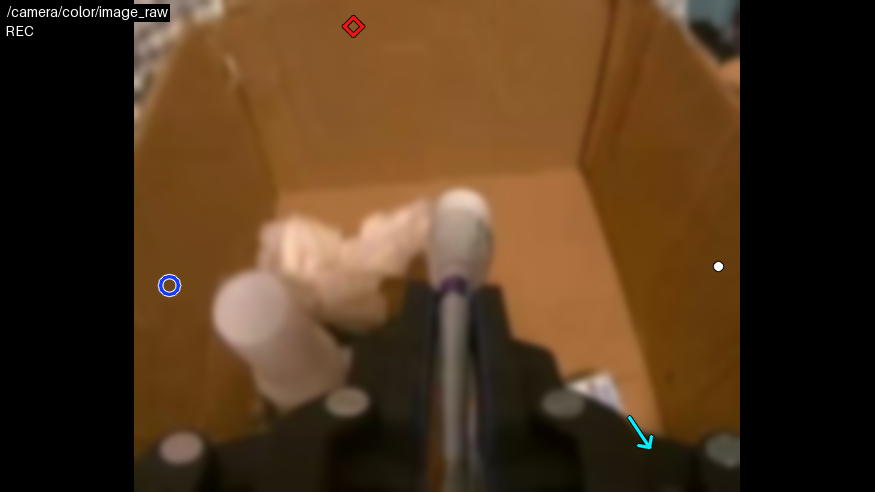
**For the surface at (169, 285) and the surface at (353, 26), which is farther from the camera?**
The surface at (353, 26).

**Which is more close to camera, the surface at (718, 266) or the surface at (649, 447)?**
The surface at (649, 447).

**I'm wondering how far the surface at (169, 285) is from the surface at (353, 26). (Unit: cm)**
15.8cm.

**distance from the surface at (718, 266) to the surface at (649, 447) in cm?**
15.5cm.

